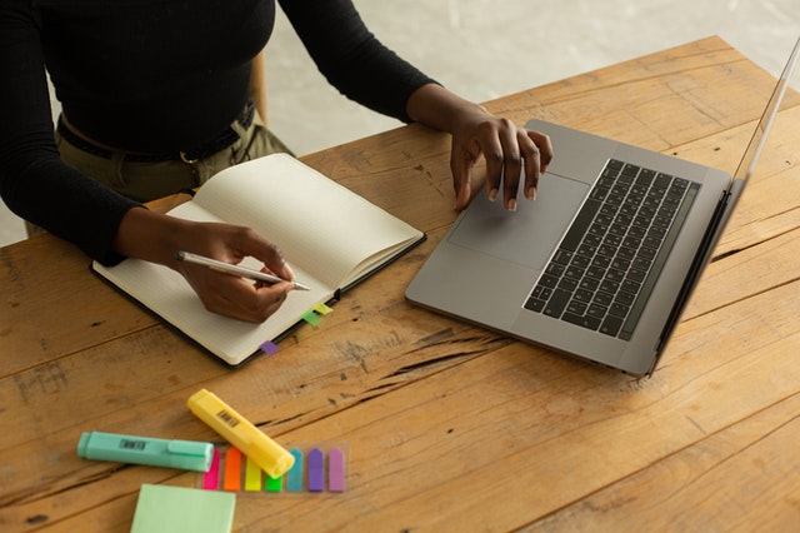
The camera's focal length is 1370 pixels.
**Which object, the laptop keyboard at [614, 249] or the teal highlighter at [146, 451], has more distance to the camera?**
the laptop keyboard

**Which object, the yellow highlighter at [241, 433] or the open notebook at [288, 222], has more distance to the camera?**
the open notebook

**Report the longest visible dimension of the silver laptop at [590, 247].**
about 1.3 ft

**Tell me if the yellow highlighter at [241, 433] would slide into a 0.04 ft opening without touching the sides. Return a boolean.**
false

